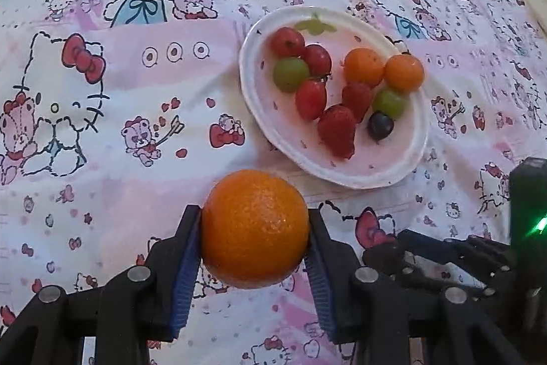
Is the breadth of the orange located at (254, 227) smaller than 6.6 cm?
=> yes
Estimate how far from the lens the plate located at (411, 162) is.
=> Maybe 25.0 cm.
How far away from the viewer does the orange located at (254, 227) sit?
=> Around 9.9 cm.
